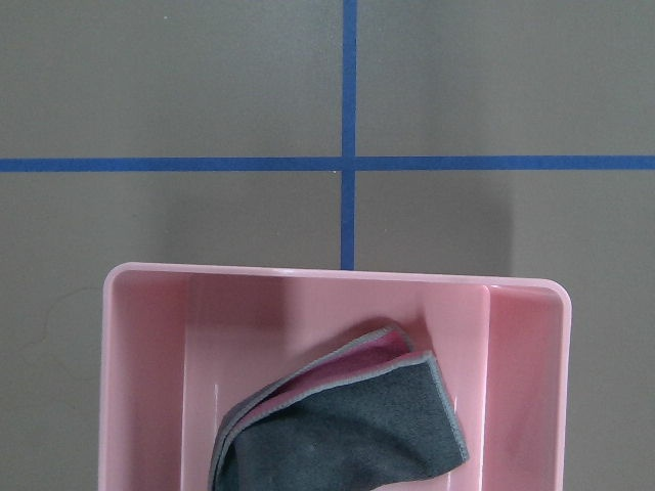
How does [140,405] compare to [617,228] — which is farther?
[617,228]

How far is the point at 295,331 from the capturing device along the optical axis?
13.91 inches

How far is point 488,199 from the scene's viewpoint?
1.135 feet

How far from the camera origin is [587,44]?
34.0 cm

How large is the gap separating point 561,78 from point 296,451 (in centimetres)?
32.3

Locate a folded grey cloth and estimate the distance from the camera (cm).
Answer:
(348,429), 33.9 cm

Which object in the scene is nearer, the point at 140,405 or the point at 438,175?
the point at 140,405

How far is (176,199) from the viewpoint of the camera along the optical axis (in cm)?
35.7

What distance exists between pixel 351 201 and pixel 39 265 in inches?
9.62

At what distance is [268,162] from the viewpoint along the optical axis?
1.159ft

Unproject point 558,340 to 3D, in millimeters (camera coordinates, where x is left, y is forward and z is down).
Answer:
(-119, 245, 50)

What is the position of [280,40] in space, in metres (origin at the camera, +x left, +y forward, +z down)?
(0.035, 0.351, -0.151)

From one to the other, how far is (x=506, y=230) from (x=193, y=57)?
26.5 cm

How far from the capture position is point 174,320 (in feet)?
1.10

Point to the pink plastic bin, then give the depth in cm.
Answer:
[143, 378], 29.4 cm

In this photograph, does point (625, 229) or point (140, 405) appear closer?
point (140, 405)

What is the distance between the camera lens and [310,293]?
35.2 centimetres

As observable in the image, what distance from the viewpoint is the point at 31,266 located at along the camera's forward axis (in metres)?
0.36

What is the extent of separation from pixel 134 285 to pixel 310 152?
0.15 meters
